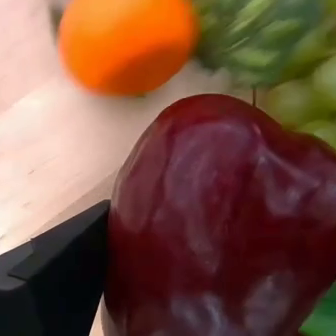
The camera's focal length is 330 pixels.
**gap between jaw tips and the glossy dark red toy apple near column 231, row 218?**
approx. 1.5 inches

